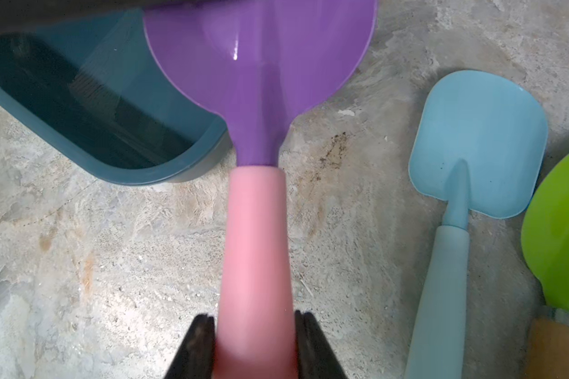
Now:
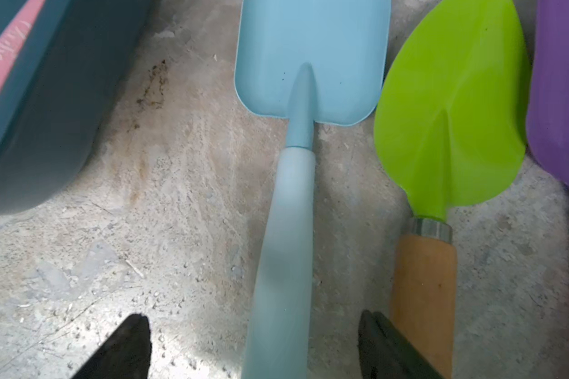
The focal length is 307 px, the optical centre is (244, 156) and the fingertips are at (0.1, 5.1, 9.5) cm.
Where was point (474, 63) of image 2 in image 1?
out of view
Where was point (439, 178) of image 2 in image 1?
out of view
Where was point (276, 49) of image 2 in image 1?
[443, 145]
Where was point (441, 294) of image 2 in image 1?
out of view
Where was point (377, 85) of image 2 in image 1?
[529, 193]
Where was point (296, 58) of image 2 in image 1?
[457, 155]
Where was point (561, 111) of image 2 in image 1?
out of view
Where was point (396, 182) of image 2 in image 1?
[534, 273]
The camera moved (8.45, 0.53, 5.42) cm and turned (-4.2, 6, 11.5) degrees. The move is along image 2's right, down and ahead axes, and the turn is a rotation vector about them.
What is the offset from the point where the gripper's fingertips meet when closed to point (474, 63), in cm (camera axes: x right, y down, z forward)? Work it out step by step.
Same point in image 1: out of view, so can't triangulate
Estimated depth ≈ 14.6 cm
Right of the camera ≈ 10.9 cm
Down from the camera ≈ -4.1 cm
Offset = (right, down, depth) - fingertips = (10.9, -4.1, 14.6) - (0.1, 5.1, 9.5) = (10.8, -9.2, 5.1) cm
If I closed now, would that point be between the fingertips? no
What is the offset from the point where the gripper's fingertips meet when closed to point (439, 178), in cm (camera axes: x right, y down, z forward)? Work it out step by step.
Same point in image 1: out of view, so can't triangulate
Estimated depth ≈ 13.6 cm
Right of the camera = (x - centre x) · depth / focal length = (439 - 244) · 13.6 / 307 = 8.6 cm
Down from the camera = (y - centre y) · depth / focal length = (178 - 156) · 13.6 / 307 = 1.0 cm
Offset = (right, down, depth) - fingertips = (8.6, 1.0, 13.6) - (0.1, 5.1, 9.5) = (8.5, -4.1, 4.1) cm
If I closed now, would that point be between the fingertips? no
